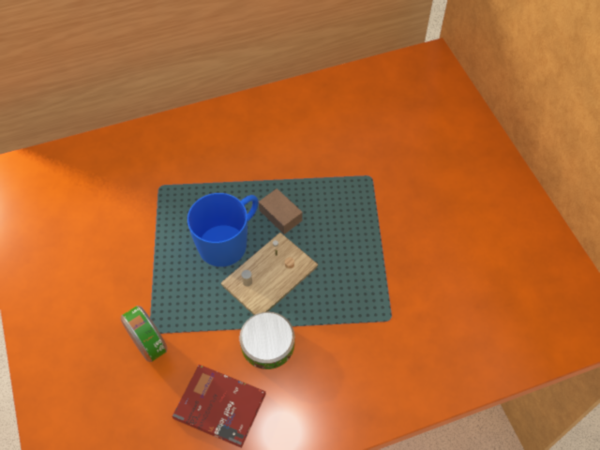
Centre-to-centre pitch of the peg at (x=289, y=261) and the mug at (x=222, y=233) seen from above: 12.3 cm
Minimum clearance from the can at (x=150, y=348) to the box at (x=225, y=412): 5.2 cm
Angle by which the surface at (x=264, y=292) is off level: 0 deg
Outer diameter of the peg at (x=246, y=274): 1.6 cm
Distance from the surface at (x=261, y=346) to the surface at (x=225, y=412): 11.1 cm
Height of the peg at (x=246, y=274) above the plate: 2.7 cm
